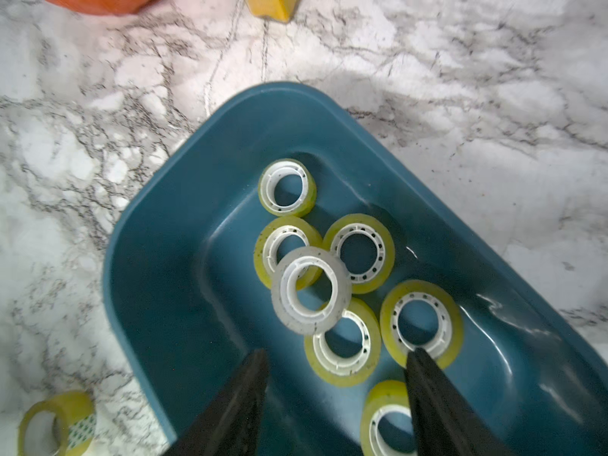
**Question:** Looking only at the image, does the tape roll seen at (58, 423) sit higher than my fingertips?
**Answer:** No

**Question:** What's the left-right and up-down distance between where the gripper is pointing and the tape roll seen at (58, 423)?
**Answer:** Left by 0.210m and down by 0.123m

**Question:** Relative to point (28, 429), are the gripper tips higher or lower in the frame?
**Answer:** Higher

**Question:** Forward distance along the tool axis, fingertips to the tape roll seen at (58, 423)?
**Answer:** 0.044m

